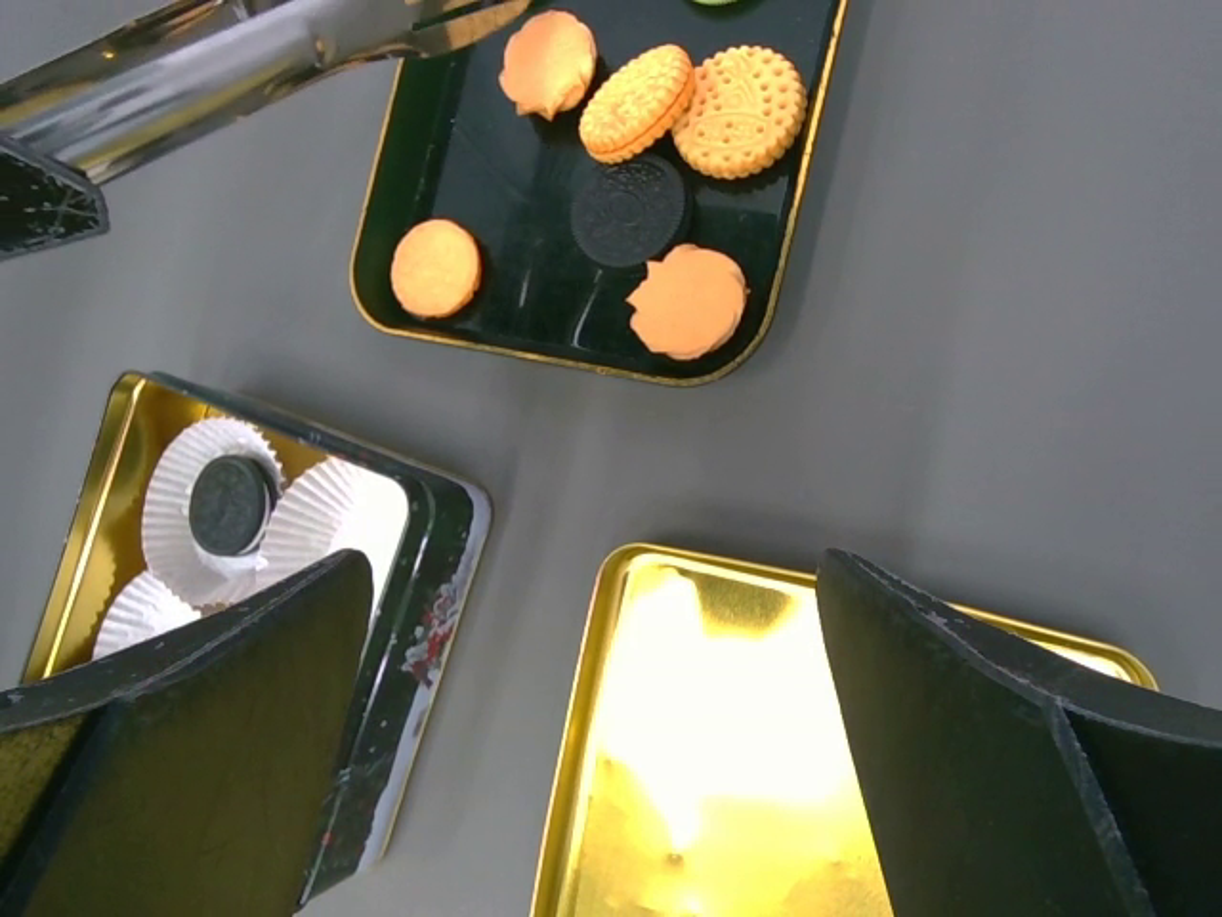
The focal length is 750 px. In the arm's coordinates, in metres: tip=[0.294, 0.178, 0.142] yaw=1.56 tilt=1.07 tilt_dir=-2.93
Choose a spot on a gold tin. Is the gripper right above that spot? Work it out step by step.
Gold tin: at (707, 797)
Where the gripper would land: (728, 573)
Offset right in the picture ~ -0.010 m
Offset up in the picture ~ -0.078 m
Picture right, in the arm's axes = (cos(yaw), sin(yaw)) = (cos(1.56), sin(1.56)) = (0.011, 1.000)
Picture up, in the arm's axes = (-sin(yaw), cos(yaw)) = (-1.000, 0.011)
Move = offset right * picture right + offset up * picture up = -0.010 * (0.011, 1.000) + (-0.078) * (-1.000, 0.011) = (0.078, -0.011) m
New position = tip + move = (0.294, 0.178) + (0.078, -0.011) = (0.372, 0.167) m
Length of the move = sqrt(0.078**2 + (-0.011)**2) = 0.079 m
Lined up (within 0.02 m)? 0.079 >= 0.02, so no
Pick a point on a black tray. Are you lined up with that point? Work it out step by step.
Black tray: at (461, 157)
Where the gripper would land: (728, 573)
Offset right in the picture ~ -0.112 m
Offset up in the picture ~ 0.180 m
Picture right, in the arm's axes = (cos(yaw), sin(yaw)) = (cos(1.56), sin(1.56)) = (0.011, 1.000)
Picture up, in the arm's axes = (-sin(yaw), cos(yaw)) = (-1.000, 0.011)
Move = offset right * picture right + offset up * picture up = -0.112 * (0.011, 1.000) + 0.180 * (-1.000, 0.011) = (-0.181, -0.110) m
New position = tip + move = (0.294, 0.178) + (-0.181, -0.110) = (0.113, 0.068) m
Length of the move = sqrt((-0.181)**2 + (-0.110)**2) = 0.212 m
Lined up (within 0.02 m)? 0.212 >= 0.02, so no
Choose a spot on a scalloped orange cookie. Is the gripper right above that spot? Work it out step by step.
Scalloped orange cookie: at (745, 119)
Where the gripper would land: (728, 573)
Offset right in the picture ~ 0.015 m
Offset up in the picture ~ 0.160 m
Picture right, in the arm's axes = (cos(yaw), sin(yaw)) = (cos(1.56), sin(1.56)) = (0.011, 1.000)
Picture up, in the arm's axes = (-sin(yaw), cos(yaw)) = (-1.000, 0.011)
Move = offset right * picture right + offset up * picture up = 0.015 * (0.011, 1.000) + 0.160 * (-1.000, 0.011) = (-0.160, 0.017) m
New position = tip + move = (0.294, 0.178) + (-0.160, 0.017) = (0.134, 0.195) m
Length of the move = sqrt((-0.160)**2 + 0.017**2) = 0.161 m
Lined up (within 0.02 m)? 0.161 >= 0.02, so no
